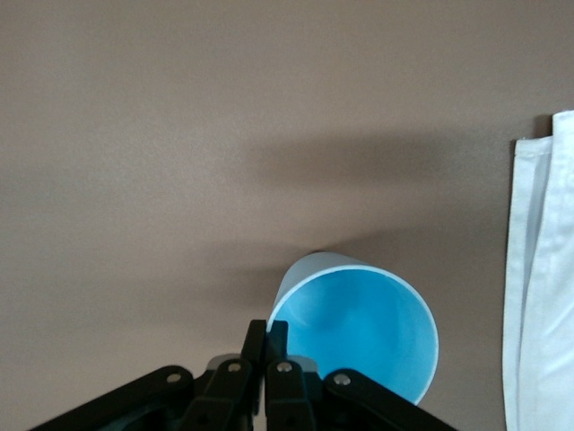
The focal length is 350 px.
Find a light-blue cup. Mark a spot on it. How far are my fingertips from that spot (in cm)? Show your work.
Where the fingertips would meet: pixel (268, 350), depth ≈ 16.4 cm
Light-blue cup: pixel (355, 316), depth ≈ 22.4 cm
Ahead = object depth - fingertip depth = 22.4 - 16.4 = 6.0 cm
Right of the fingertips ≈ 5.3 cm
Down from the fingertips ≈ 0.0 cm
Distance = √(ahead² + right² + down²) = √(6.0² + 5.3² + 0.0²) = 8.0 cm
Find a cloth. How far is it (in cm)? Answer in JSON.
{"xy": [539, 295], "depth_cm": 23.1}
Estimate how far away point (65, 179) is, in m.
0.232
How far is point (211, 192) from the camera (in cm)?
23.0
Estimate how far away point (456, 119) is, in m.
0.218
